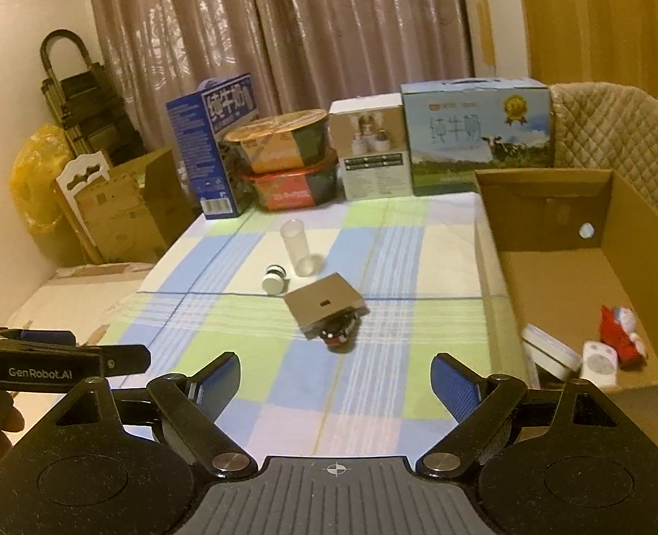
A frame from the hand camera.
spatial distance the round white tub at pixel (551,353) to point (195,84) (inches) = 73.7
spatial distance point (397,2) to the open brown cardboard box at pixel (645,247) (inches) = 54.4
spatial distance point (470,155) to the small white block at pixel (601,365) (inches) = 17.6
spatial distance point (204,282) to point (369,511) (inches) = 23.0
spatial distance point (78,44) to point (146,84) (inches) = 23.0
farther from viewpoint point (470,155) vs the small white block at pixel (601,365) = point (470,155)
